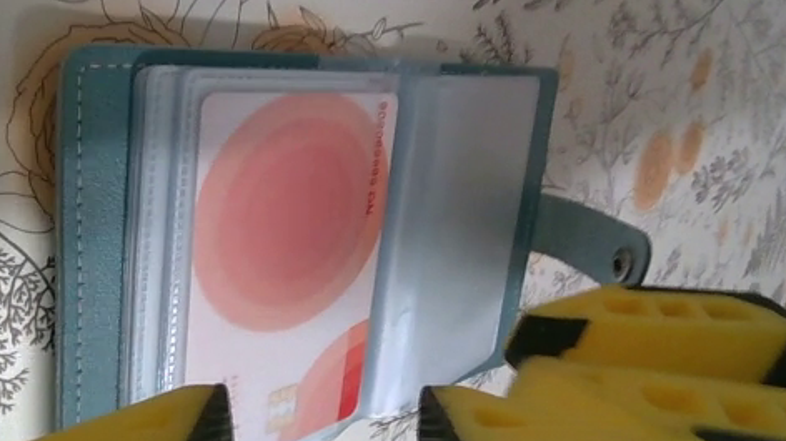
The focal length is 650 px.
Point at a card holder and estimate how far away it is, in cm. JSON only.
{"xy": [154, 118], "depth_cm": 11.4}
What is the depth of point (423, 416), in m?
0.089
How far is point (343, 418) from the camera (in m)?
0.170
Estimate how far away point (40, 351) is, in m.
0.122
